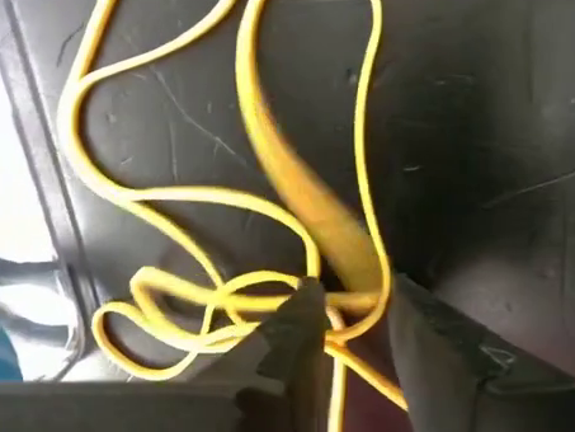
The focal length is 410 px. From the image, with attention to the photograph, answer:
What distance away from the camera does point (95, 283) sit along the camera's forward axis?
0.404ft

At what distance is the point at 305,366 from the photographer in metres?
0.073

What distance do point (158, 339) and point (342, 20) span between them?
0.321ft

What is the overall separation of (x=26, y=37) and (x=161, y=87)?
3.6cm

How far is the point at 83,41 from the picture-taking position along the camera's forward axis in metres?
0.097

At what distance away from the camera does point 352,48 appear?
3.14 inches

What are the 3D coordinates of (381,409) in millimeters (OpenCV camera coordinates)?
(26, 54, 112)

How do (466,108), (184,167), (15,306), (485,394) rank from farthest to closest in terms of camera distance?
(15,306) → (184,167) → (466,108) → (485,394)

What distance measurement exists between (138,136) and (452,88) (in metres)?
0.070

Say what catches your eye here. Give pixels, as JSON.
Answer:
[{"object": "yellow strands", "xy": [267, 156]}]

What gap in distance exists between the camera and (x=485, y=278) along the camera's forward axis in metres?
0.088

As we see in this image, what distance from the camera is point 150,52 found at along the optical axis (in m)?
0.093

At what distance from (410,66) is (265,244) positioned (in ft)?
0.167

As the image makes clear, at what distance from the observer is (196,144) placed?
9.5cm

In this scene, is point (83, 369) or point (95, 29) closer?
point (95, 29)

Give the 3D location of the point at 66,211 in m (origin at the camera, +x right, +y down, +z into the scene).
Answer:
(-0.059, -0.001, 0.115)

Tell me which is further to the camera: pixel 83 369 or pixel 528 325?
pixel 83 369

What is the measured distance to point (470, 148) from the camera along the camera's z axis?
8.0cm
